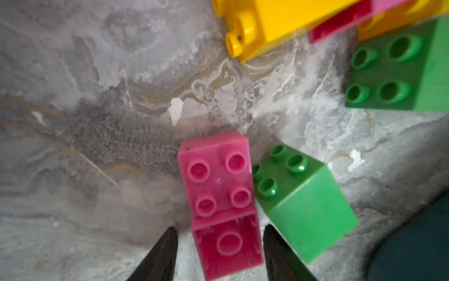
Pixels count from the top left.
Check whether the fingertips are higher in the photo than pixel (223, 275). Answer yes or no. Yes.
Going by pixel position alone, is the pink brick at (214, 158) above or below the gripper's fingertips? The pink brick at (214, 158) appears above the gripper's fingertips in the image.
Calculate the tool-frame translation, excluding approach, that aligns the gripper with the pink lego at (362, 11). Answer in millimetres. To center the pink lego at (362, 11) on the tool axis, the gripper moves 53 mm to the right and 103 mm up.
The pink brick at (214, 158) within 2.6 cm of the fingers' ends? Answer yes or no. No
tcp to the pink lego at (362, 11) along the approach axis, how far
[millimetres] Looks like 10 mm.
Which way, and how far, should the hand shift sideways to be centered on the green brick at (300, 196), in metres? For the green brick at (300, 196): 0.035 m to the right.
